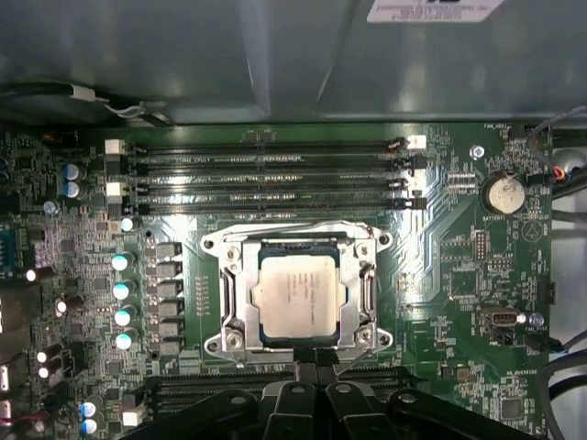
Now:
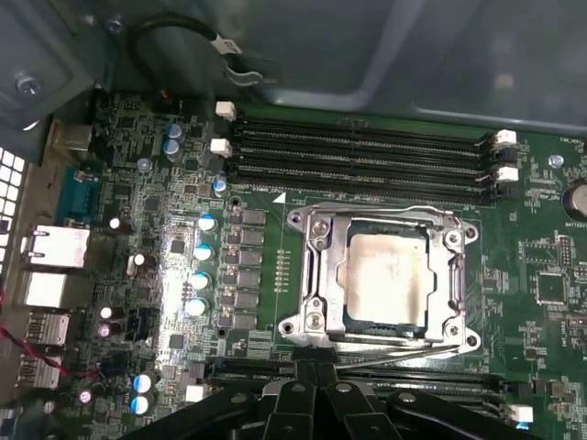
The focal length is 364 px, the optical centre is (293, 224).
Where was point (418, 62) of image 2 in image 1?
[300, 90]
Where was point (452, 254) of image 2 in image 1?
[363, 265]
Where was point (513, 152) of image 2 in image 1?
[420, 159]
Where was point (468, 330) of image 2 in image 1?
[381, 331]
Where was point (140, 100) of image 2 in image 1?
[32, 137]
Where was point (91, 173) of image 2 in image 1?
[1, 223]
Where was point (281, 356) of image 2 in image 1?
[210, 370]
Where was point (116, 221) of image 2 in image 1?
[32, 273]
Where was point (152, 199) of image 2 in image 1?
[67, 240]
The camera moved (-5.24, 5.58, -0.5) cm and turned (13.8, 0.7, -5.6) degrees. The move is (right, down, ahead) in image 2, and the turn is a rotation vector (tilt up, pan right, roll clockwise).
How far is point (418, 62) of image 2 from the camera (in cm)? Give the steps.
In image 1: (300, 90)
Lens distortion: small
Without the rotation = (300, 90) rotated by (-13.8, -0.7, 5.6) degrees = (303, 184)
Parallax in y = 184 - 62 = 122 px
Pixels from centre = 184 - 224 = -40 px
Depth = (focal length · move down - pixels from centre · move ahead) / parallax = (364 · 5.58 - (-40) · (-0.5)) / 122 = (2031.12 - 20) / 122 = 2011.12 / 122 = 16.5 cm
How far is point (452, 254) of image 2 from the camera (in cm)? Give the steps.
In image 1: (363, 265)
Lens distortion: small
Without the rotation = (363, 265) rotated by (-13.8, -0.7, 5.6) degrees = (353, 365)
Parallax in y = 365 - 254 = 111 px
Pixels from centre = 365 - 224 = 141 px
Depth = (focal length · move down - pixels from centre · move ahead) / parallax = (364 · 5.58 - 141 · (-0.5)) / 111 = (2031.12 - (-70.5)) / 111 = 2101.62 / 111 = 18.9 cm
